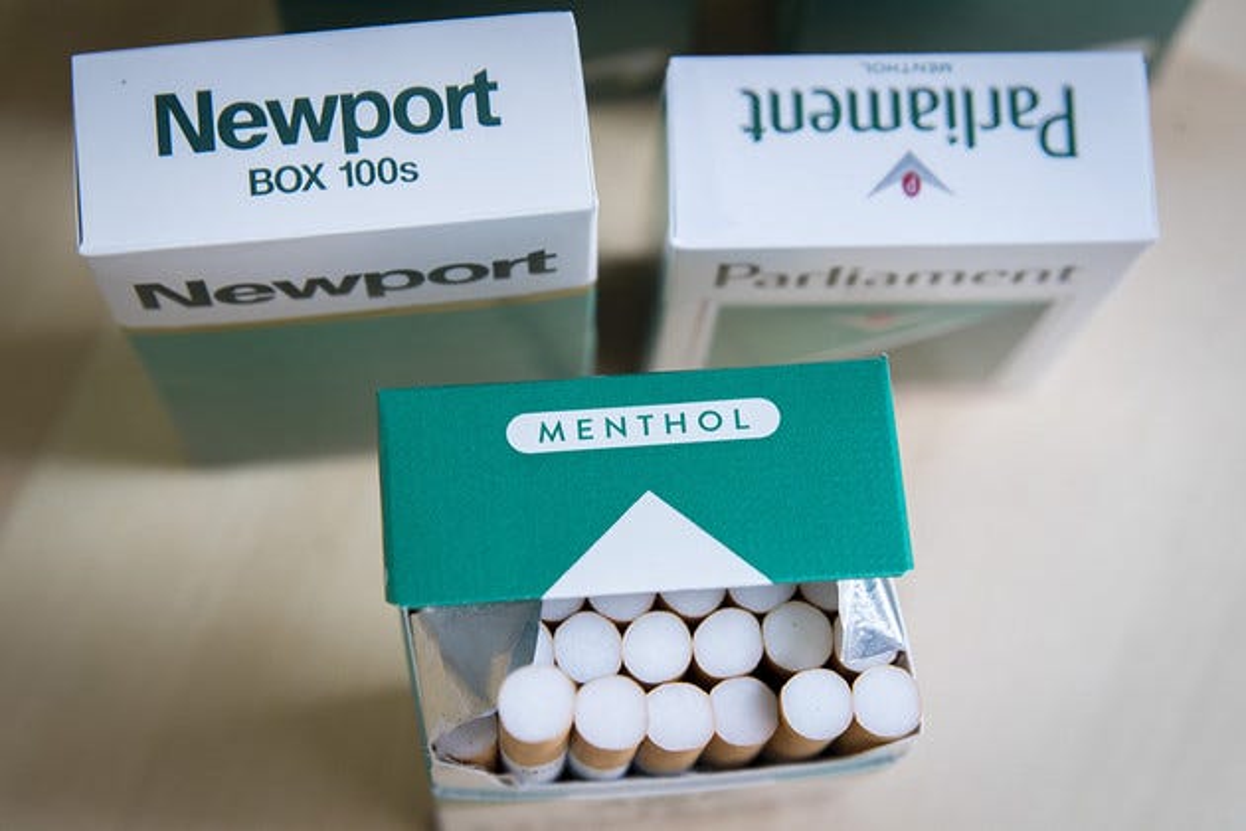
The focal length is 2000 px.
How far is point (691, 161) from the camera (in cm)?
24.4
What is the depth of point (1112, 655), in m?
0.281
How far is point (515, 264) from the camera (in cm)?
24.0
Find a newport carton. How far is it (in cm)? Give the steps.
Pixel: (339, 220)
Endpoints: (82, 252), (592, 188)
Apparent size = sqrt((592 - 82)^2 + (252 - 188)^2) = 514 px
Physical size: about 6.1 cm
Depth = focal length * physical size / apparent size = 2000 * 6.1 / 514 = 23.7 cm
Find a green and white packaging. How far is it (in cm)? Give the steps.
Pixel: (625, 529)
Endpoints: (388, 592), (898, 458)
Apparent size = sqrt((898 - 388)^2 + (592 - 458)^2) = 527 px
Physical size: about 5.5 cm
Depth = focal length * physical size / apparent size = 2000 * 5.5 / 527 = 20.9 cm
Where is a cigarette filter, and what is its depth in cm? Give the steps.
Pixel: (534, 723)
Endpoints: (533, 782), (538, 665)
Apparent size = sqrt((538 - 533)^2 + (782 - 665)^2) = 117 px
Physical size: about 1.2 cm
Depth = focal length * physical size / apparent size = 2000 * 1.2 / 117 = 20.5 cm
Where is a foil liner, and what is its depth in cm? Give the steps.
Pixel: (467, 657)
Endpoints: (420, 713), (519, 602)
Apparent size = sqrt((519 - 420)^2 + (713 - 602)^2) = 149 px
Physical size: about 1.6 cm
Depth = focal length * physical size / apparent size = 2000 * 1.6 / 149 = 21.5 cm
